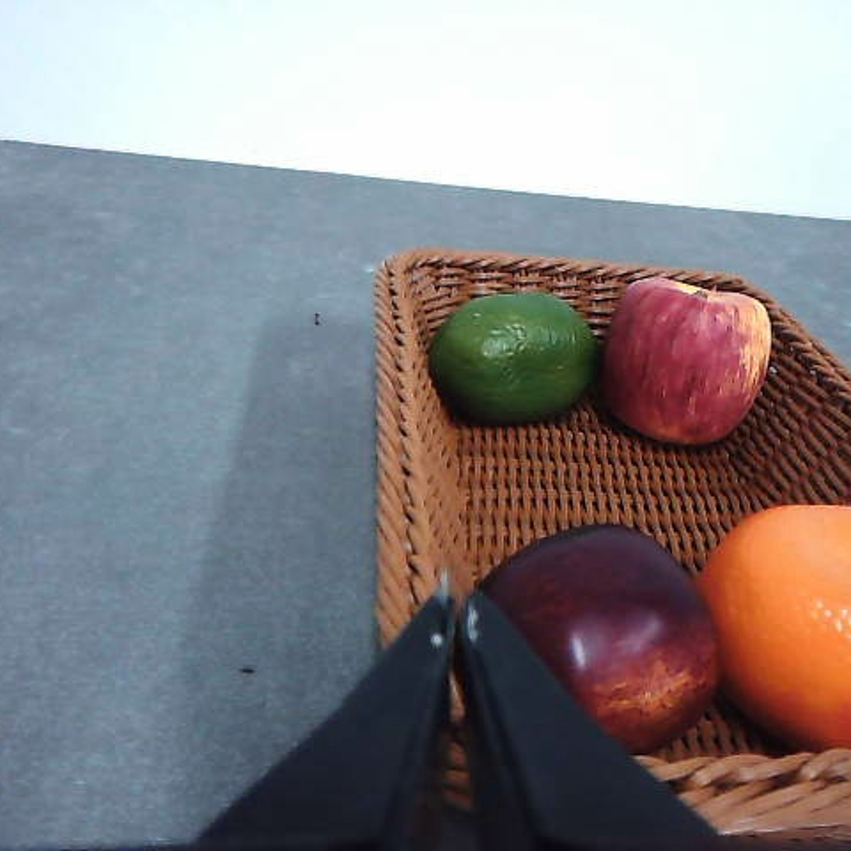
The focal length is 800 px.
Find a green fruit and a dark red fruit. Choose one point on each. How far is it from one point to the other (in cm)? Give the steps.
Green fruit: at (513, 355), depth ≈ 33.9 cm
Dark red fruit: at (619, 628), depth ≈ 19.5 cm
Gap across the image ≈ 8.0 cm
Depth gap = 33.9 - 19.5 = 14.4 cm
Total distance = √(gap across the image² + depth gap²) = √(8.0² + 14.4²) = 16.5 cm
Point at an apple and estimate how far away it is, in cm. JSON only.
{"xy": [685, 360], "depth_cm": 33.4}
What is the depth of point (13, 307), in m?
0.434
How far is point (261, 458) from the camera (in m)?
0.348
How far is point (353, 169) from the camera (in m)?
0.707
